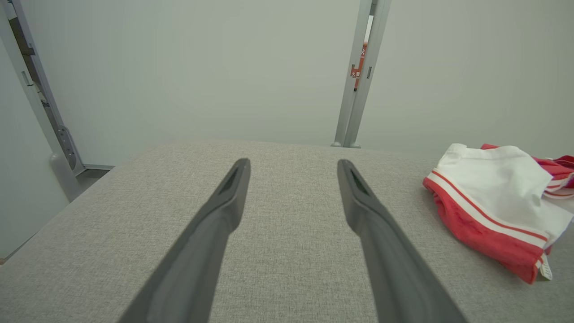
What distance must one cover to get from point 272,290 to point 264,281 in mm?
11

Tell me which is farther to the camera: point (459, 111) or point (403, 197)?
point (459, 111)

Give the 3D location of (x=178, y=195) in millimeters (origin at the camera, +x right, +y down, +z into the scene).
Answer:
(-147, 57, 295)

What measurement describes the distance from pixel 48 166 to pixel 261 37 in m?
0.679

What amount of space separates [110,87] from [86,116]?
0.539 ft

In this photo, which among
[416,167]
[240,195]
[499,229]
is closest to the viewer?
[240,195]

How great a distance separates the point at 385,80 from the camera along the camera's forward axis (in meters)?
0.678

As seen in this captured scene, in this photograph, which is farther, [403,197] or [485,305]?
[403,197]

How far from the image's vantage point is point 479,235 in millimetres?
235

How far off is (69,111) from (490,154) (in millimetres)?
1129

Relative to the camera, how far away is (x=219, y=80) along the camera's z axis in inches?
26.87

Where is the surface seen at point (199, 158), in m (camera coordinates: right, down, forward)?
(-0.154, 0.008, 0.385)

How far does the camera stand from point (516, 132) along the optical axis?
2.485 ft

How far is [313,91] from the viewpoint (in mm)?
696

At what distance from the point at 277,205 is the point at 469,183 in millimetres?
241

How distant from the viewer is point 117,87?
2.266 ft

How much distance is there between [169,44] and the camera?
0.630 meters

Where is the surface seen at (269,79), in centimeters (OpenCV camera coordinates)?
(-5.2, -23.3, 67.9)

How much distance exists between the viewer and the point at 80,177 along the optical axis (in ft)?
2.690

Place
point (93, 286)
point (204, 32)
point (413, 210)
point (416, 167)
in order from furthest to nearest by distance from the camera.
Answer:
point (204, 32), point (416, 167), point (413, 210), point (93, 286)

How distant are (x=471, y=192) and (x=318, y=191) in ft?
0.613

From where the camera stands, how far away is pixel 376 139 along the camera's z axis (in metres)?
0.779

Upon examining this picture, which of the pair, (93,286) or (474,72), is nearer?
(93,286)
